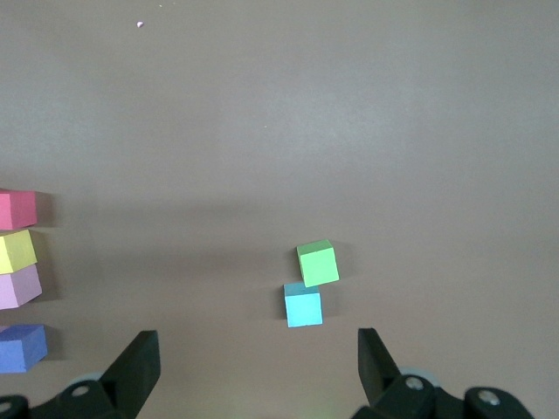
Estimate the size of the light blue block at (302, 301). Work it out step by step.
True size ≈ 7.5 cm
Opposite edges: (301, 282), (305, 324)
Apparent size = √((305 - 301)² + (324 - 282)²) = 42 px
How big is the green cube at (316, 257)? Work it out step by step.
True size ≈ 7.5 cm
Opposite edges: (313, 242), (322, 284)
Apparent size = √((322 - 313)² + (284 - 242)²) = 43 px
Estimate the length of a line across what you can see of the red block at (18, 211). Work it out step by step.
True size ≈ 6.1 cm
Opposite edges: (18, 191), (18, 228)
Apparent size = 228 - 191 = 37 px
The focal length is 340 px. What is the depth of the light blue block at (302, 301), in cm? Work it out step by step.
Distance = focal length × true size / apparent size = 340 × 7.5 / 42 = 60.7 cm
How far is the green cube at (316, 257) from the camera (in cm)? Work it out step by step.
Distance = focal length × true size / apparent size = 340 × 7.5 / 43 = 59.3 cm
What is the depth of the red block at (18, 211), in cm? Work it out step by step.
Distance = focal length × true size / apparent size = 340 × 6.1 / 37 = 56.1 cm
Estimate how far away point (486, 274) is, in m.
0.646
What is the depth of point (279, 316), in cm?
64.9
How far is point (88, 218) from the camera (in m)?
0.609
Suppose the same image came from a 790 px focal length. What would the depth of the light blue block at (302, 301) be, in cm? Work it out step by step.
Distance = focal length × true size / apparent size = 790 × 7.5 / 42 = 141.1 cm
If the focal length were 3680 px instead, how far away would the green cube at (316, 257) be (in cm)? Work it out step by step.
Distance = focal length × true size / apparent size = 3680 × 7.5 / 43 = 641.9 cm
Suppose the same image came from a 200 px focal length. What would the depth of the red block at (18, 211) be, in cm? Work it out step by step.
Distance = focal length × true size / apparent size = 200 × 6.1 / 37 = 33.0 cm
